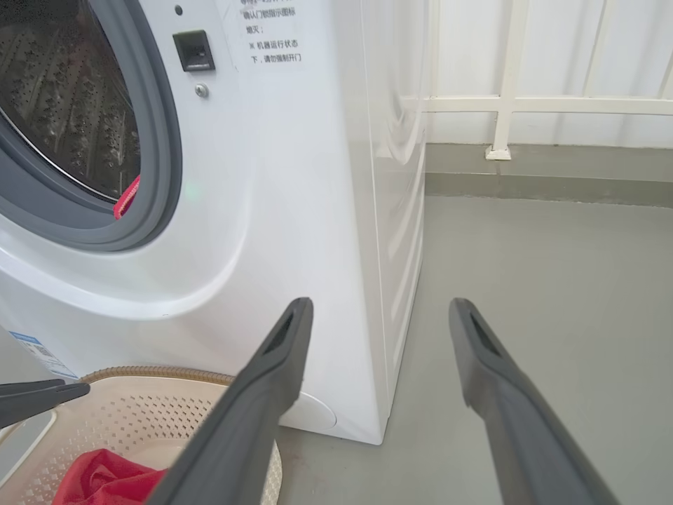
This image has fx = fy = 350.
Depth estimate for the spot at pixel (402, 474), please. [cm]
About 41.5 centimeters.

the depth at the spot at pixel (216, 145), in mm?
About 256 millimeters.

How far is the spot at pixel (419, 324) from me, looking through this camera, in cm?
About 62.5 centimeters.

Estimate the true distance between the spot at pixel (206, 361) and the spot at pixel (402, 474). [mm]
About 285 millimeters.

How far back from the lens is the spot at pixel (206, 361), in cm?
About 41.4 centimeters.

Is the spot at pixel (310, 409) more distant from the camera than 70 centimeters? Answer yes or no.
No.

